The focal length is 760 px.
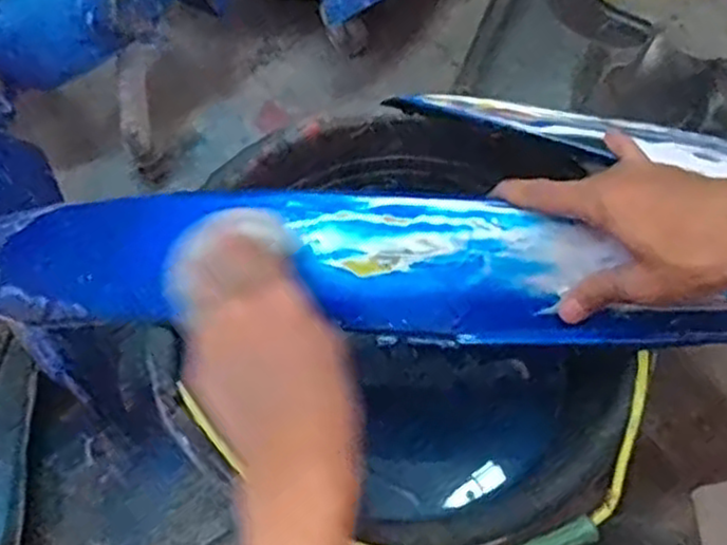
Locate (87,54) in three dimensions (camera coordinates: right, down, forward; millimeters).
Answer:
(-254, -201, 713)

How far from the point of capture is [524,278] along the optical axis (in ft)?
1.539

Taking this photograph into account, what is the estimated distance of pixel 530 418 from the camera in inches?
22.76

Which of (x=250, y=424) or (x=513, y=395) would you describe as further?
(x=513, y=395)

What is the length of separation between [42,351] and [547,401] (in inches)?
15.97

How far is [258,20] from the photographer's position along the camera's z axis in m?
0.948

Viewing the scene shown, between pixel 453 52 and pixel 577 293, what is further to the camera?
pixel 453 52

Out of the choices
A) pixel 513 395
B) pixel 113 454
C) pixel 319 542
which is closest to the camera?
pixel 319 542

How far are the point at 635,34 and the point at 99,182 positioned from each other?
25.88 inches

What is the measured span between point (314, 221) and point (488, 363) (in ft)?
0.628

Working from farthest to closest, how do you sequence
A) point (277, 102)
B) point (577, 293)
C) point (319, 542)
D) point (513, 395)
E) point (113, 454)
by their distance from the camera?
point (277, 102) > point (113, 454) > point (513, 395) > point (577, 293) > point (319, 542)

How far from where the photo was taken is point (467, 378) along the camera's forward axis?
0.586m

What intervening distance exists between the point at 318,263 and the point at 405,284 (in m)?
0.055

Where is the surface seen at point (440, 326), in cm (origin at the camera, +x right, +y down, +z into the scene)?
(4.7, 3.4, 47.1)

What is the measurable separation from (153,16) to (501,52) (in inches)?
14.59

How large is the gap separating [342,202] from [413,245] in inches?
2.10

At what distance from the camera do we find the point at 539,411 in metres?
0.575

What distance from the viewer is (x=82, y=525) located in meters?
0.691

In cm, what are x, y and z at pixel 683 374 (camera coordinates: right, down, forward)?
(31.7, 10.1, 74.9)

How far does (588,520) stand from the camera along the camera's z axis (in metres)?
0.423

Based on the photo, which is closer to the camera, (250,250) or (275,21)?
(250,250)

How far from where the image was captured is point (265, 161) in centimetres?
57.0

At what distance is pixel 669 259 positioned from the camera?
38.9cm
